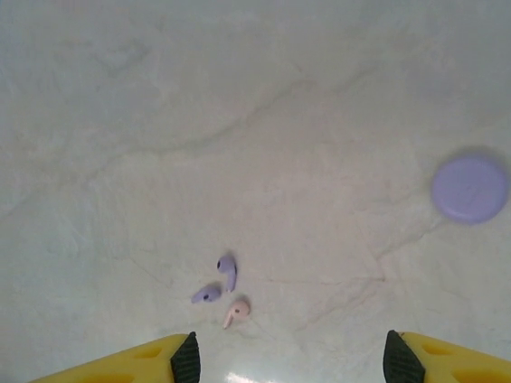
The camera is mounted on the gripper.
[request] Wiping the photo from its right edge toward its left edge, which gets reached sooner, the round lilac disc or the pink earbud located at [236, 312]?
A) the round lilac disc
B) the pink earbud
[reply] A)
[request] Which direction should the round lilac disc be nudged, left or right, to bring it sideways toward the pink earbud located at [236, 312] in the picture?
A) left
B) right
[reply] A)
[request] If the screen darkens row by row starting at the bottom, which of the pink earbud located at [236, 312] or the round lilac disc goes dark first?
A) the round lilac disc
B) the pink earbud
[reply] B)
